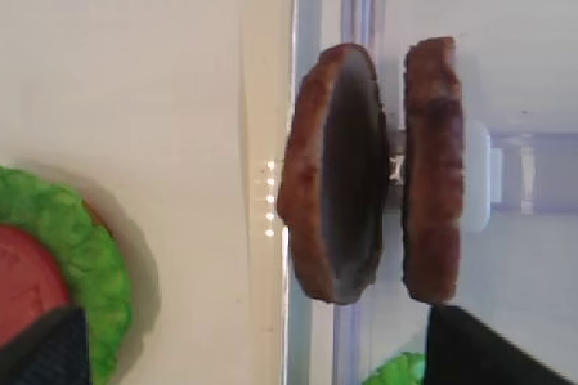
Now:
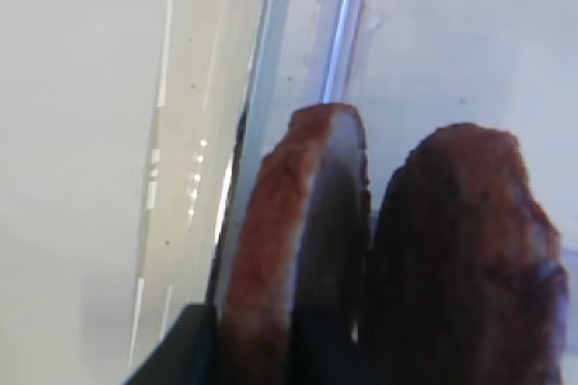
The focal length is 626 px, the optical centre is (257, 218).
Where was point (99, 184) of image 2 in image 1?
[213, 137]
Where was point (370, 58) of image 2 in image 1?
[386, 15]
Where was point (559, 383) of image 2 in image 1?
[461, 168]
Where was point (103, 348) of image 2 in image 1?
[230, 248]
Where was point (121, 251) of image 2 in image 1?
[233, 180]
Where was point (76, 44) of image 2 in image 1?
[187, 47]
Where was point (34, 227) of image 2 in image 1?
[176, 172]
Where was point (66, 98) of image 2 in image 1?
[185, 83]
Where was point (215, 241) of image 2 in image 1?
hidden
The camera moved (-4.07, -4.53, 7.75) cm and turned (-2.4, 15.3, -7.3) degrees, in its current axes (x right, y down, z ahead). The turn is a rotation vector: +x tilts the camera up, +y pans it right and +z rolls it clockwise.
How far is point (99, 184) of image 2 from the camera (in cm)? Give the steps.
Same point in image 1: (213, 137)
Lens distortion: small
Corrected for the turn = (213, 137) rotated by (2.4, -15.3, 7.3) degrees = (51, 89)
Shift in y = 89 - 184 = -95 px
Pixels from centre = 89 - 218 = -129 px
Depth = (focal length * move down - pixels from centre * move ahead) / shift = (626 * (-4.53) - (-129) * 7.75) / (-95) = (-2835.78 - (-999.75)) / (-95) = -1836.03 / (-95) = 19.3 cm
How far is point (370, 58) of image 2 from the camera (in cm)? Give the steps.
Same point in image 1: (386, 15)
Lens distortion: small
Corrected for the turn = (386, 15) rotated by (2.4, -15.3, 7.3) degrees = (244, -2)
Shift in x = 244 - 370 = -126 px
Pixels from centre = 244 - 257 = -13 px
Depth = (focal length * move right - pixels from centre * move ahead) / shift = (626 * (-4.07) - (-13) * 7.75) / (-126) = (-2547.82 - (-100.75)) / (-126) = -2447.07 / (-126) = 19.4 cm
